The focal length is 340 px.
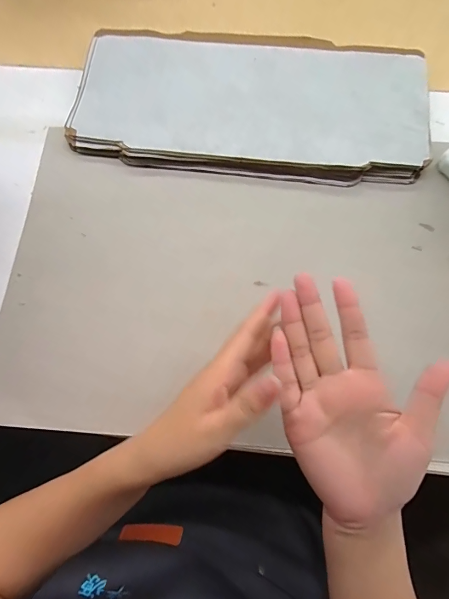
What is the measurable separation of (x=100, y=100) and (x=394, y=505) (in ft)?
1.718

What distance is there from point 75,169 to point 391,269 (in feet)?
1.301

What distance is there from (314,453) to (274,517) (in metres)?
0.226

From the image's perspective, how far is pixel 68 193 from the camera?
40.4 cm

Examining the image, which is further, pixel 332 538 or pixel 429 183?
pixel 429 183

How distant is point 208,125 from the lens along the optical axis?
40.4 cm

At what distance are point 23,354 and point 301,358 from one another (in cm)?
29.6

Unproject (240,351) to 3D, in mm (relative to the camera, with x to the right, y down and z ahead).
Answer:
(12, 39, 251)

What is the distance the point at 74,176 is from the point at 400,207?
39.0cm

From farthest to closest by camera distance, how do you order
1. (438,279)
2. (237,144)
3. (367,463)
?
(237,144) → (438,279) → (367,463)

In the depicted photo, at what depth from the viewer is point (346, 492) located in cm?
23.4

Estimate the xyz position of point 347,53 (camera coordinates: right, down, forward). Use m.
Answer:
(0.156, -0.312, 0.426)

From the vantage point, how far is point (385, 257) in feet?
1.269

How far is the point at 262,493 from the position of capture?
16.33 inches

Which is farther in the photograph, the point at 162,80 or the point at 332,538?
the point at 162,80

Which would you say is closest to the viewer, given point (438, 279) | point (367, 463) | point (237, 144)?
point (367, 463)

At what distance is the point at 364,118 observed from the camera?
15.51 inches

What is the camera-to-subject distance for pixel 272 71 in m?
0.418

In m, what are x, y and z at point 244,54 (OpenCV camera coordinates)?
(0.025, -0.308, 0.422)

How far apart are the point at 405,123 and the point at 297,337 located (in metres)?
0.319

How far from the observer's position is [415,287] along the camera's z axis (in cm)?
37.0

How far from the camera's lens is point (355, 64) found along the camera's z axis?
0.417m
